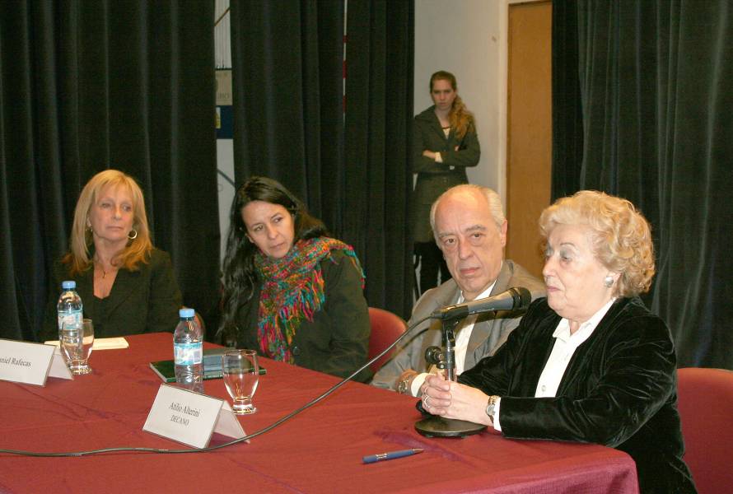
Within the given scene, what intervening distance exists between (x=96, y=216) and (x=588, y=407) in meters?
2.49

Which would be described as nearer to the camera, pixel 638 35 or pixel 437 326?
pixel 437 326

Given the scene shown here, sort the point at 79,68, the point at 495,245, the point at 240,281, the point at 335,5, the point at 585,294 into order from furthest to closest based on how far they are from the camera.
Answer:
the point at 335,5 → the point at 79,68 → the point at 240,281 → the point at 495,245 → the point at 585,294

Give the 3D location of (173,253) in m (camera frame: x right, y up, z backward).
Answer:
(-1.10, -0.04, -4.83)

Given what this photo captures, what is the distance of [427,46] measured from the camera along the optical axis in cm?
658

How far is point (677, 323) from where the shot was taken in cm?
479

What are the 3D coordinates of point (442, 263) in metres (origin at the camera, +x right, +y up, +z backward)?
(0.56, -0.12, -6.22)

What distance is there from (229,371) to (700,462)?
111 centimetres

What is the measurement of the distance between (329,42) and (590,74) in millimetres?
1685

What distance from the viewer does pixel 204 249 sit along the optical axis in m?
4.97

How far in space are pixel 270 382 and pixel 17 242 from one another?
251 cm

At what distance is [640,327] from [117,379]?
144 cm

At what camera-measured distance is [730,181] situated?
14.9 feet

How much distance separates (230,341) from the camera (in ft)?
10.5

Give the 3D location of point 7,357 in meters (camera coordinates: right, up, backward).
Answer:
(-1.02, -0.31, -2.40)

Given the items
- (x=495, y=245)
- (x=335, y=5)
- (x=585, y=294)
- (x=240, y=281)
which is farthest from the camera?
(x=335, y=5)

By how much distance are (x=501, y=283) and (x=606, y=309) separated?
2.07 ft

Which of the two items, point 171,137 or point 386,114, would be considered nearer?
point 171,137

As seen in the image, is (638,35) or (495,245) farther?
(638,35)

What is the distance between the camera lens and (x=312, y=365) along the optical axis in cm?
299

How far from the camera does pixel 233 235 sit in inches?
130

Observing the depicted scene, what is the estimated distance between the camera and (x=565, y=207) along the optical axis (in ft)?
6.58

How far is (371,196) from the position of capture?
19.5 ft
